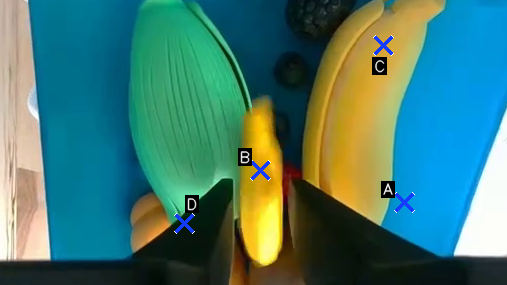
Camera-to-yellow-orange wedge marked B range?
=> 0.104 meters or so.
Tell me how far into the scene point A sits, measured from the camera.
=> It's roughly 0.166 meters from the lens.
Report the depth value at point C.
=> Close to 0.113 meters.
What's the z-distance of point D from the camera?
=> About 0.073 meters from the camera.
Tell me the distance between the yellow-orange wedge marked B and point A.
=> About 0.098 meters, straight-line.
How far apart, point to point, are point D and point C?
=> approx 0.088 meters
